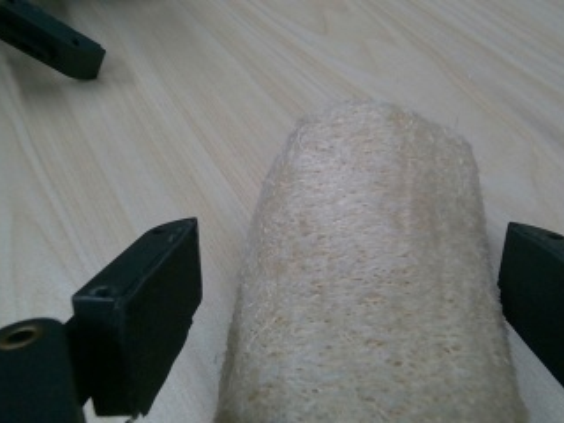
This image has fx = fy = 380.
### Which is nearer in depth, pixel (50,20) or the loofah at (371,291)?
The loofah at (371,291)

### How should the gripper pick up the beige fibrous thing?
Close the jaws gently on its left and right sides, then lift it straight up.

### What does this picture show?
A beige, fibrous loofah lies on a light wood-grain surface between black gripper jaws, with another dark object at the upper left.

### I'd like to know how much farther pixel (441,101) is than pixel (356,300) from where the camera is. [cm] A rough figure will do.
10 centimetres

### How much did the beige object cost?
I can't tell its price from a photo.

